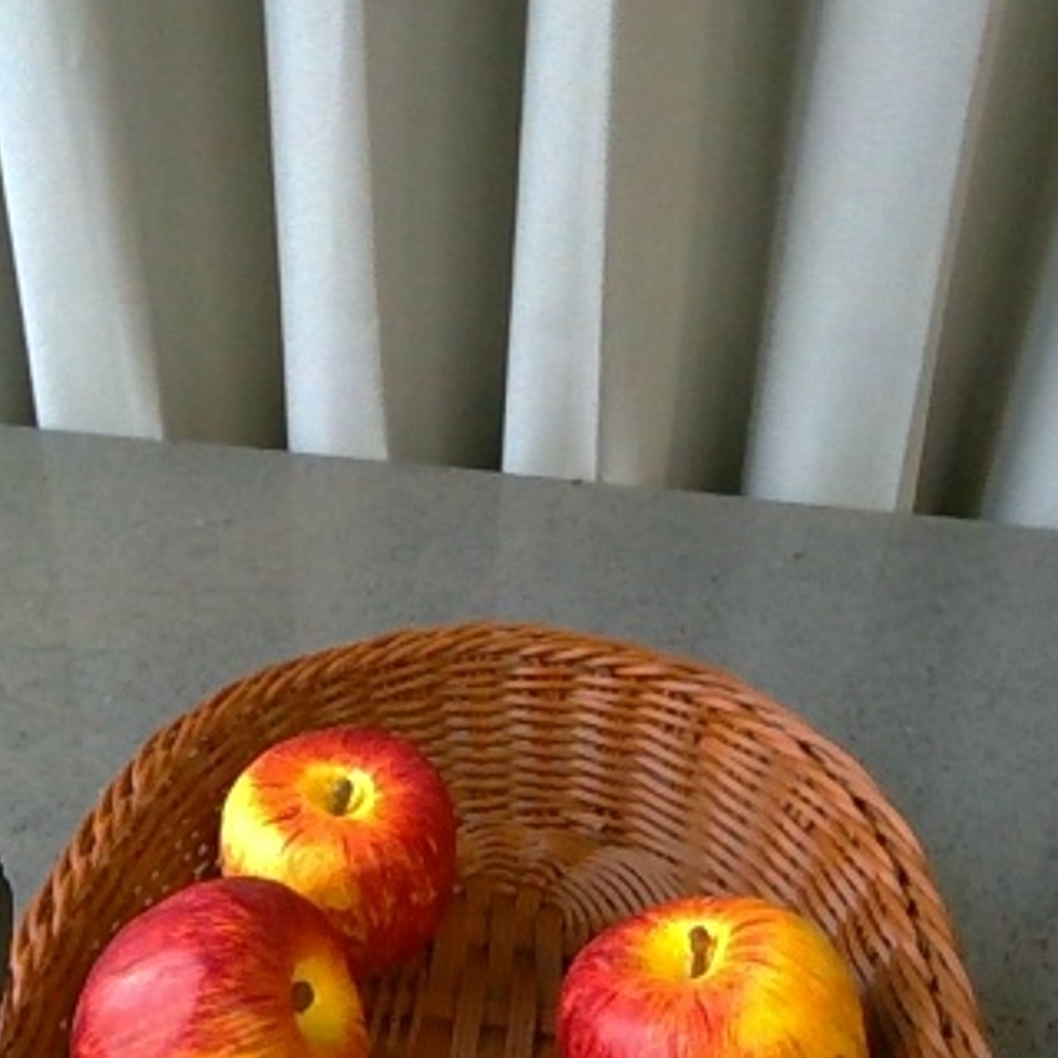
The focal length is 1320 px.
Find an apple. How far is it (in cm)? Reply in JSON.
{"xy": [219, 1039], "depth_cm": 29.2}
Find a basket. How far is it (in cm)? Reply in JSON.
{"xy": [623, 778], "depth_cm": 44.4}
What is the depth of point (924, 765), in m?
0.51
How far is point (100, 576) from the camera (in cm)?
62.6
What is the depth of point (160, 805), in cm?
39.1
